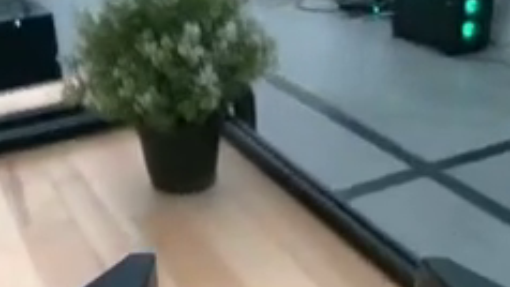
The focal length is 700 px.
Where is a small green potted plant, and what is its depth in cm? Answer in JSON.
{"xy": [174, 52], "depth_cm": 56.2}
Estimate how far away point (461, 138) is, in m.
2.803
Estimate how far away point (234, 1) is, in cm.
59.6
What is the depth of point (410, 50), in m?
3.842
